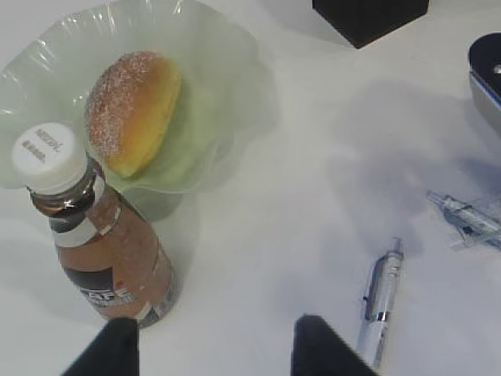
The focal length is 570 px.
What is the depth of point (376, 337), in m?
0.34
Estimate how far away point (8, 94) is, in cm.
46.0
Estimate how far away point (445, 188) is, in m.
0.40
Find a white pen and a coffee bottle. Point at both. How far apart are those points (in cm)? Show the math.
White pen: pixel (386, 269), depth ≈ 36.4 cm
Coffee bottle: pixel (114, 258), depth ≈ 31.2 cm
Offset in the image plane ≈ 16.6 cm
Depth offset = 36.4 - 31.2 = 5.2 cm
Straight-line distance = sqrt(offset in the image plane^2 + depth offset^2) = sqrt(16.6^2 + 5.2^2) = 17.4 cm
